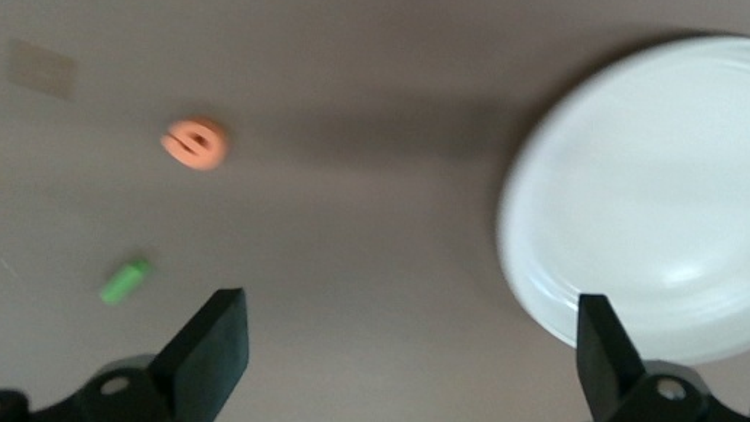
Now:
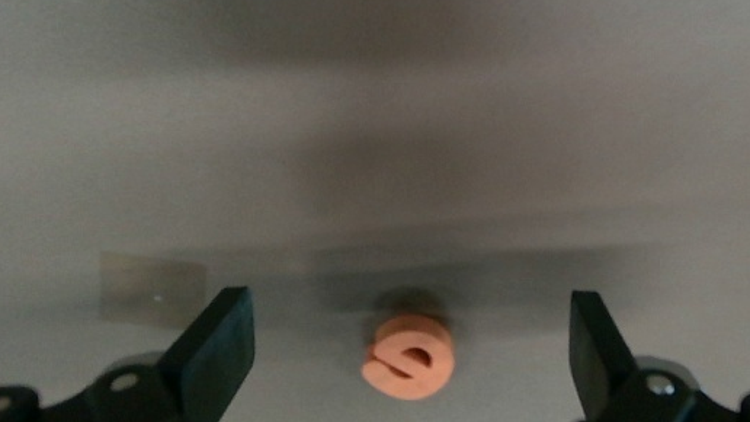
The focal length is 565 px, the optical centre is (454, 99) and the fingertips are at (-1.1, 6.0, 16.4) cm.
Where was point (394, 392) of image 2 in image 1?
[182, 159]
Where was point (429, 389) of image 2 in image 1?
[204, 162]
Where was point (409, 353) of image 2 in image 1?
[194, 137]
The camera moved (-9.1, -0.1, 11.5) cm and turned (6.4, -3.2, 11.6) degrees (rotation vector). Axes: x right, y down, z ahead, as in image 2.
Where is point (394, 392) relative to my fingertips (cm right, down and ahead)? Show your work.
Match in image 1: (182, 159)
Lens distortion: small
With the camera's turn undone = (182, 159) rotated by (-6.4, 3.2, -11.6) degrees = (238, 272)
Shift in x = 238 − 394 = -156 px
Pixels from centre = 238 − 454 = -216 px
Depth = (focal length × move right − pixels from centre × move ahead) ÷ shift = (565 × (-9.1) − (-216) × 11.5) ÷ (-156) = (-5141.5 − (-2484)) ÷ (-156) = -2657.5 ÷ (-156) = 17.0 cm
Right of the camera = (x − centre x) × depth ÷ focal length = (394 − 454) × 17.0 ÷ 565 = -1.8 cm
Down from the camera = (y − centre y) × depth ÷ focal length = (392 − 99) × 17.0 ÷ 565 = 8.8 cm
Offset = (right, down, depth) − fingertips = (-1.8, 8.8, 17.0) − (-1.1, 6.0, 16.4) = (-0.7, 2.8, 0.6) cm
Would the fingertips close on that exact spot? no
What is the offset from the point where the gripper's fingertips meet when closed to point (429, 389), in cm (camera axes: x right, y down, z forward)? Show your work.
Match in image 1: (204, 162)
Lens distortion: small
With the camera's turn undone = (204, 162) rotated by (-6.4, 3.2, -11.6) degrees = (259, 271)
Shift in x = 259 − 429 = -170 px
Pixels from centre = 259 − 454 = -195 px
Depth = (focal length × move right − pixels from centre × move ahead) ÷ shift = (565 × (-9.1) − (-195) × 11.5) ÷ (-170) = (-5141.5 − (-2242.5)) ÷ (-170) = -2899 ÷ (-170) = 17.1 cm
Right of the camera = (x − centre x) × depth ÷ focal length = (429 − 454) × 17.1 ÷ 565 = -0.8 cm
Down from the camera = (y − centre y) × depth ÷ focal length = (389 − 99) × 17.1 ÷ 565 = 8.8 cm
Offset = (right, down, depth) − fingertips = (-0.8, 8.8, 17.1) − (-1.1, 6.0, 16.4) = (0.3, 2.8, 0.7) cm
Would the fingertips close on that exact spot? no
